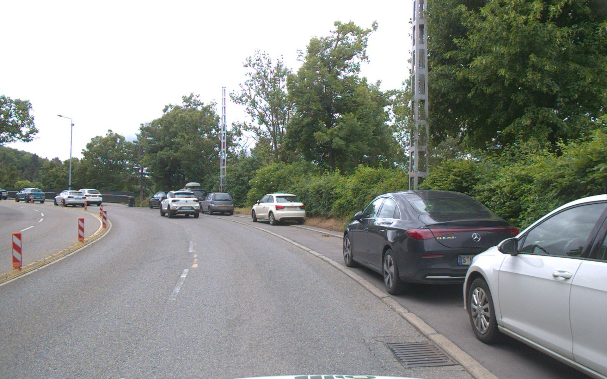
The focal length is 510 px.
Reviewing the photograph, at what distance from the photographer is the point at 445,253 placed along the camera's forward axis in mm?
6661

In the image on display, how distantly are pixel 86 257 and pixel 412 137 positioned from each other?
8.69m

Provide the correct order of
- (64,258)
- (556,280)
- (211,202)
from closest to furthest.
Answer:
(556,280)
(64,258)
(211,202)

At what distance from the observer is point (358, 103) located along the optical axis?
29.3m

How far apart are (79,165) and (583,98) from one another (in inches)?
2693

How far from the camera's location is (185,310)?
6.69 meters

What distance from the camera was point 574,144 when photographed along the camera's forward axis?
6878mm

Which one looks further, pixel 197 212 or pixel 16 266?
pixel 197 212

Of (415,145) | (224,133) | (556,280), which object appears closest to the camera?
(556,280)

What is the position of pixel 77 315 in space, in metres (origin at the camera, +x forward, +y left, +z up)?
(6.43, 2.90, -1.55)

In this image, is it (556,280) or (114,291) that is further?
(114,291)

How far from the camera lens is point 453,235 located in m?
6.66

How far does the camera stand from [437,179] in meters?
12.4

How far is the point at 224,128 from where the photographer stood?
38.8 metres

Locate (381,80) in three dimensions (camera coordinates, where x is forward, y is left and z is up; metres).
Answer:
(30.17, -4.30, 5.96)

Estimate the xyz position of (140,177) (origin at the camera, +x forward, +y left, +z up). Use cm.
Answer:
(6575, 2168, 111)

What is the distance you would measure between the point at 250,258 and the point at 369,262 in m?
3.83

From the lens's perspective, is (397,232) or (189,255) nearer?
(397,232)

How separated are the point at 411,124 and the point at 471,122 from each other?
3.43 m

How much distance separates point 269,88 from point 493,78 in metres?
33.0

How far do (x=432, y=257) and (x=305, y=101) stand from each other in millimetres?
22304

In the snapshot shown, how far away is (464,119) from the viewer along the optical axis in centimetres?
1659

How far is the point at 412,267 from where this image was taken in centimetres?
693
